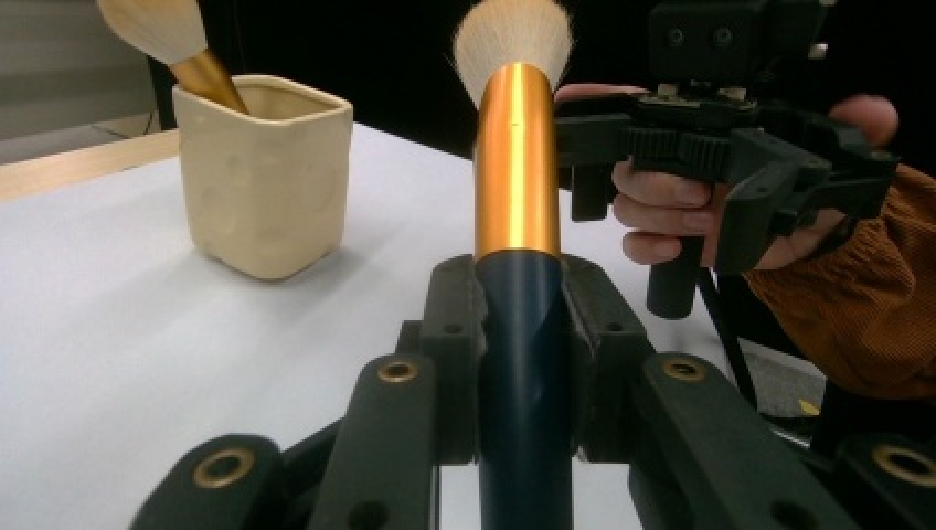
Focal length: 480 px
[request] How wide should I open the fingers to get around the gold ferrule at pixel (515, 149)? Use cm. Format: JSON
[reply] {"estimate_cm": 1.6}
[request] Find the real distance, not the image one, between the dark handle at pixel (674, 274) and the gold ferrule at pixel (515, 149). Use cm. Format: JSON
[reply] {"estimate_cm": 19.1}
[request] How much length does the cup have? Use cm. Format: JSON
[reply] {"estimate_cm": 13.6}
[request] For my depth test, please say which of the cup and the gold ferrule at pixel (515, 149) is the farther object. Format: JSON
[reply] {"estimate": "cup"}
